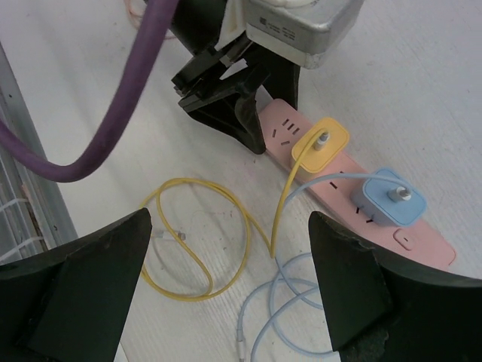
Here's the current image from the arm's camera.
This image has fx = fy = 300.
Operator: In an upside-down mirrored copy of this picture, flipped only top to bottom, which half holds the yellow plug: left or right?
Robot: right
Operator: Reading the picture like a line of English text, which of the yellow plug or the socket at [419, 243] would you reach first?
Robot: the yellow plug
Operator: Suppose the image is mirrored across its horizontal midline. Is the socket then left or right of centre?
Robot: right
